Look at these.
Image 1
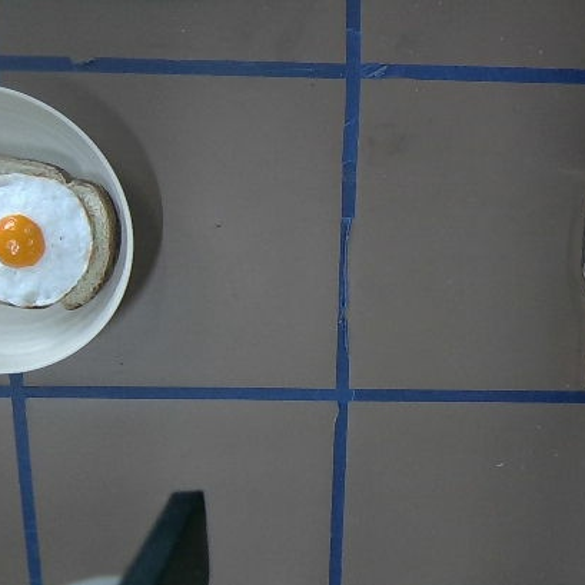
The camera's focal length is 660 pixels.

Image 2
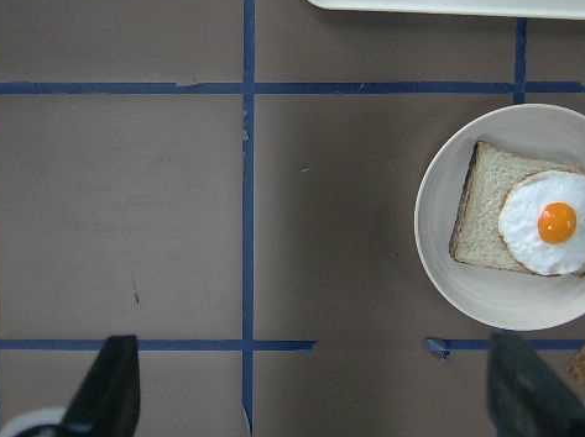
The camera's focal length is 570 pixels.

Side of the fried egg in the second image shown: right.
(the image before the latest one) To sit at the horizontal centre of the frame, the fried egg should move right.
